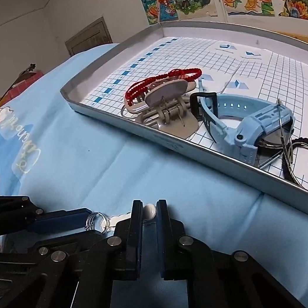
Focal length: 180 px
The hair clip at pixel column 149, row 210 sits 4.6 inches from the camera.
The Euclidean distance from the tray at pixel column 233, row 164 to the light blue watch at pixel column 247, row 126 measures 0.9 inches.
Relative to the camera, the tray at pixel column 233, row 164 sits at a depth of 3.7 inches.
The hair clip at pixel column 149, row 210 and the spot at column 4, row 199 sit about 5.1 inches from each other.
